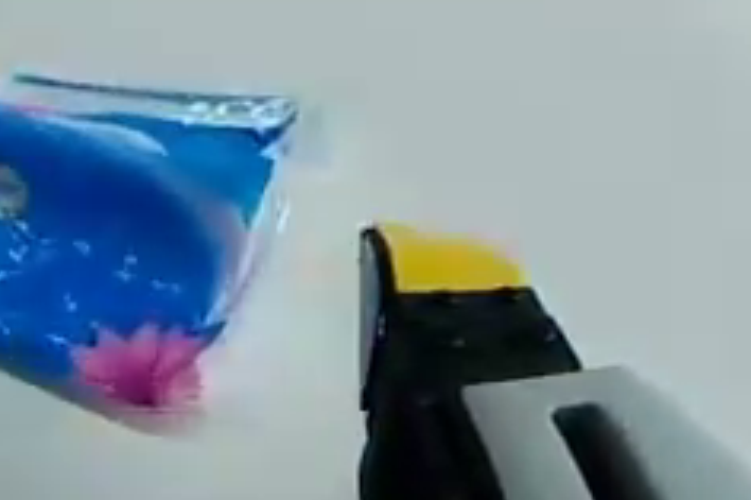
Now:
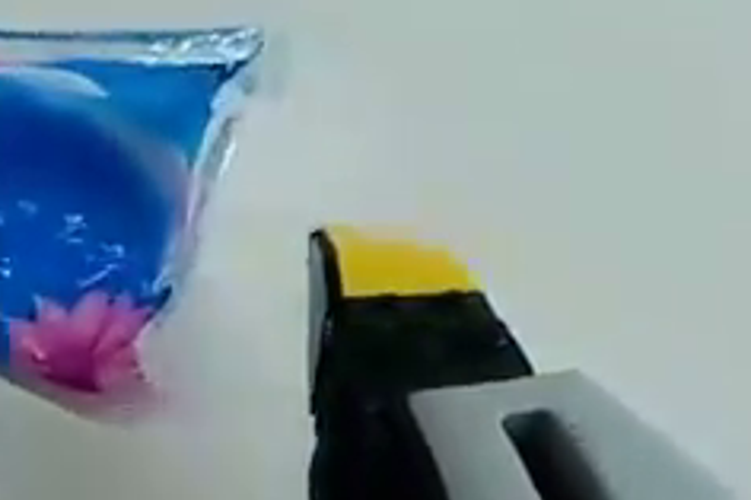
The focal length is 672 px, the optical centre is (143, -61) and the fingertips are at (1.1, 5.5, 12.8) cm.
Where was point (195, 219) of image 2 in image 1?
[251, 268]
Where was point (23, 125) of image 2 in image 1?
[87, 175]
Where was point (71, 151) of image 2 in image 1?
[129, 199]
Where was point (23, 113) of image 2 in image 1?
[89, 164]
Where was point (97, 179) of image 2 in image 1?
[151, 225]
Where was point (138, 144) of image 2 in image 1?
[194, 198]
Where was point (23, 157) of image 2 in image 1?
[82, 202]
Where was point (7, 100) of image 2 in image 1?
[74, 151]
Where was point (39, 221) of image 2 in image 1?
[95, 259]
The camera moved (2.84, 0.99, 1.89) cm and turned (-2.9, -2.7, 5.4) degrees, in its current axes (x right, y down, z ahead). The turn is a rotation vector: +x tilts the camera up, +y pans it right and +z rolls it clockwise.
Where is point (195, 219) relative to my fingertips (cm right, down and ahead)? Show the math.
Same point in image 1: (251, 268)
Lens distortion: too large to triangulate
Estimated depth ≈ 14.3 cm
Right of the camera ≈ 1.2 cm
Down from the camera ≈ 6.4 cm
From the fingertips = (right, down, depth) - fingertips = (1.2, 6.4, 14.3) - (1.1, 5.5, 12.8) = (0.1, 0.9, 1.5) cm
Between the fingers? no
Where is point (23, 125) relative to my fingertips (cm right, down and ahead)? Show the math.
Same point in image 1: (87, 175)
Lens distortion: small
Corrected for the turn = (87, 175) rotated by (2.9, 2.7, -5.4) degrees = (140, 140)
Parallax in x = 140 - 23 = 117 px
Pixels from centre = 140 - 143 = -3 px
Depth = (focal length × move right - pixels from centre × move ahead) / parallax = (672 × 2.84 - (-3) × 1.89) / 117 = (1908.48 - (-5.67)) / 117 = 1914.15 / 117 = 16.4 cm
Right of the camera ≈ -3.0 cm
Down from the camera ≈ 4.7 cm
From the fingertips = (right, down, depth) - fingertips = (-3.0, 4.7, 16.4) - (1.1, 5.5, 12.8) = (-4.1, -0.8, 3.6) cm
Between the fingers? no
